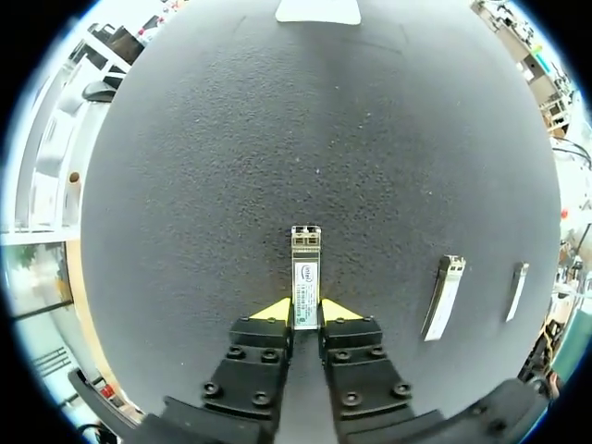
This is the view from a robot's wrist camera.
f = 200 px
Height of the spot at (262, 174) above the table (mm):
0
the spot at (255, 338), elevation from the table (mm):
30
